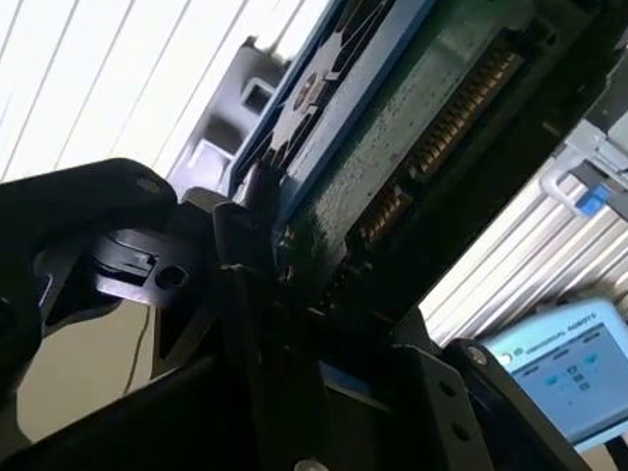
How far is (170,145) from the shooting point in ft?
1.72

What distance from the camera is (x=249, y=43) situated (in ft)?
1.58

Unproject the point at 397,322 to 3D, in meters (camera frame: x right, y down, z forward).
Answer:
(0.016, 0.017, 0.110)

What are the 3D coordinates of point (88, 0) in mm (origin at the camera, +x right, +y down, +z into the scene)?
(-190, -198, 459)

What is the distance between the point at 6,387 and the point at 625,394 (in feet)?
2.39

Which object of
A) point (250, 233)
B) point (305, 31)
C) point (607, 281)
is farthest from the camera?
point (607, 281)

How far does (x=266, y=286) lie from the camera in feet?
0.32

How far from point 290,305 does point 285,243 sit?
0.03 m

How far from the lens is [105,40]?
47.5 cm

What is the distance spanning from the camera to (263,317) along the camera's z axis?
0.09m

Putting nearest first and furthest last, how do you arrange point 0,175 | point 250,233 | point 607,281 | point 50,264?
point 50,264, point 250,233, point 0,175, point 607,281

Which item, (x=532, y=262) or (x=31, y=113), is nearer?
(x=31, y=113)

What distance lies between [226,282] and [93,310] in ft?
0.09

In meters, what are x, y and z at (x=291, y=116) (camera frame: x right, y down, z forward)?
(-0.007, -0.034, 0.161)

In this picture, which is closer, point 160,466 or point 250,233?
point 160,466

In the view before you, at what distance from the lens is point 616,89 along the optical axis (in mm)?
367

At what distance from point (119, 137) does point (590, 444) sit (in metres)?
0.66

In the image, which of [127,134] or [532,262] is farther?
[532,262]

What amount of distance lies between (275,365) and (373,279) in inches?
1.22

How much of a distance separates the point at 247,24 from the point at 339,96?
373 millimetres

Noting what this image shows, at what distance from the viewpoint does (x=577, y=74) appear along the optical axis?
8.9 centimetres

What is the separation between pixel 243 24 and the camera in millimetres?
472

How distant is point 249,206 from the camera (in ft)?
0.45
